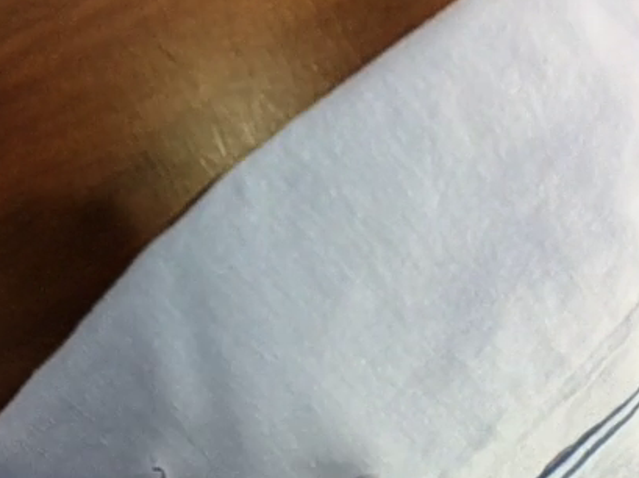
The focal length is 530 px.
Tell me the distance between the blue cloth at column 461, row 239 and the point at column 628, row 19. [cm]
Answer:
approximately 9.5 centimetres
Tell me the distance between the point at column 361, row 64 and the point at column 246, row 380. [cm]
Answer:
approximately 8.0 centimetres
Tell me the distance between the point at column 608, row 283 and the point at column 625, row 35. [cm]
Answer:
approximately 7.6 centimetres
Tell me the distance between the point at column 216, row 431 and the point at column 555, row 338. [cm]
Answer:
approximately 9.3 centimetres
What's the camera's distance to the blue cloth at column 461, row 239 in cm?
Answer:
approximately 12.3 centimetres
